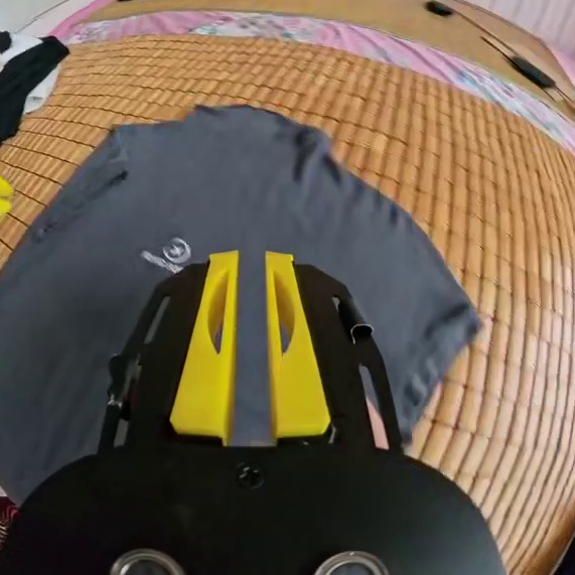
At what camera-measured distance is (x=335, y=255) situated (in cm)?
26.0

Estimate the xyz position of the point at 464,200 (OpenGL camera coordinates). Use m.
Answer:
(0.211, 0.094, -0.288)

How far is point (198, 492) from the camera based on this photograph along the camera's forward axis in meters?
0.044

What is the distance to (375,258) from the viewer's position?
0.852 ft

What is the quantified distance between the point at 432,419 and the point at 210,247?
252 millimetres

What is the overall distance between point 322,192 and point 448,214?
0.475ft

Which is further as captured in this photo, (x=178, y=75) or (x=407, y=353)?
(x=178, y=75)

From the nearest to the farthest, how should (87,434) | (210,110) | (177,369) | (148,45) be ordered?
1. (177,369)
2. (87,434)
3. (210,110)
4. (148,45)

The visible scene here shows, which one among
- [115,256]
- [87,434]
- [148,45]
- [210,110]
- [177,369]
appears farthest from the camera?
[148,45]

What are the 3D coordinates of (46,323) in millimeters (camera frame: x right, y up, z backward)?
(-241, -45, -221)

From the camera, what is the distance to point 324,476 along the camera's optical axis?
4.9 centimetres

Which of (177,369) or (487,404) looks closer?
(177,369)

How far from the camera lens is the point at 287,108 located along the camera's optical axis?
13.09 inches

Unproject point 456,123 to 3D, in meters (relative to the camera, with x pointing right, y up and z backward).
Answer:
(0.261, 0.232, -0.337)

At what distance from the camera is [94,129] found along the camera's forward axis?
1.058 feet

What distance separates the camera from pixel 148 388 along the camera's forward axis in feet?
0.209

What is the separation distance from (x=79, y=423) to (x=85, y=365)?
5.5 centimetres

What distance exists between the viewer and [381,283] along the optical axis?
25.1cm

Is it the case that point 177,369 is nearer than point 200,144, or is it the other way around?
point 177,369

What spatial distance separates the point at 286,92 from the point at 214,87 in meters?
0.114

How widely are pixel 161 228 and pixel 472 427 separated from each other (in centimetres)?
35.2

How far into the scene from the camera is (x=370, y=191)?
0.282m

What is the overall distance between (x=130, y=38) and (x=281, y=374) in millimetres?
821
